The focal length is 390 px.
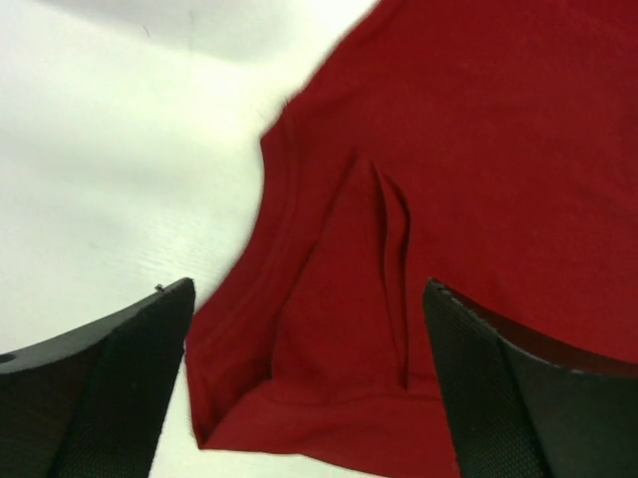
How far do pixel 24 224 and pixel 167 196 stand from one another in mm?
92

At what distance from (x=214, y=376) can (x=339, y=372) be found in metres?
0.089

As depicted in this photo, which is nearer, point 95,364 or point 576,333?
point 95,364

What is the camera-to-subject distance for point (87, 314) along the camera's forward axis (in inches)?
10.17

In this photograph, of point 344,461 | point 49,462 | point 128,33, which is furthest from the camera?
point 344,461

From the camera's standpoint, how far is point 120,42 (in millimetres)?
231

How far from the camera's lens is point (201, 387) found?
27.4cm

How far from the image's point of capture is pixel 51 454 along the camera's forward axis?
6.9 centimetres

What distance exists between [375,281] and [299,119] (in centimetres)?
12.1

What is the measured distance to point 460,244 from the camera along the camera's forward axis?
10.85 inches

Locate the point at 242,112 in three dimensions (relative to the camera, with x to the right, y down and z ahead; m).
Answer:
(-0.053, -0.083, 0.246)

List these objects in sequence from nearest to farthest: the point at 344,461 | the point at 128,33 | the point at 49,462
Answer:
the point at 49,462
the point at 128,33
the point at 344,461

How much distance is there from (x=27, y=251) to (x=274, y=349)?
0.173 meters

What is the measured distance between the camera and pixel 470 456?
0.098 meters

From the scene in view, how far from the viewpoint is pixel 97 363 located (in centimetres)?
8.2

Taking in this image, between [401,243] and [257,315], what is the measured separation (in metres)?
0.111

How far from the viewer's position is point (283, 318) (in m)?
0.271

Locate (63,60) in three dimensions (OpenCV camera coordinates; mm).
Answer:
(-157, -109, 230)

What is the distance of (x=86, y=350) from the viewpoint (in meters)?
0.079

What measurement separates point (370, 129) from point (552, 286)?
0.182m

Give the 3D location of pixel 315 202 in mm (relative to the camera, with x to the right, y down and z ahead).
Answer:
(-7, -26, 259)

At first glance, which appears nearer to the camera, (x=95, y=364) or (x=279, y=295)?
(x=95, y=364)
